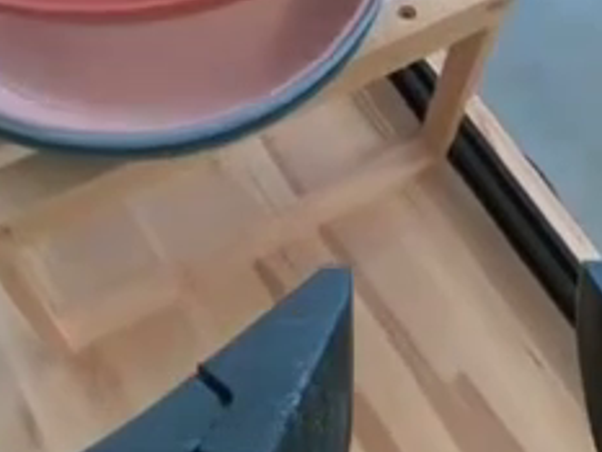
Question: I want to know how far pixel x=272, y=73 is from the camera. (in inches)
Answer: 12.0 in.

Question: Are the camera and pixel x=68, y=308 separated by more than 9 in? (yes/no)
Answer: Yes.

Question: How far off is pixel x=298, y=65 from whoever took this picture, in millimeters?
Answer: 302 mm.

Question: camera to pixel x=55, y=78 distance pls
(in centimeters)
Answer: 30.5 cm.

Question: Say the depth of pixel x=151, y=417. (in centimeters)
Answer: 6.9 cm.

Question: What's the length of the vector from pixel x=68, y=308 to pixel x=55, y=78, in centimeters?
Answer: 19.8 cm.

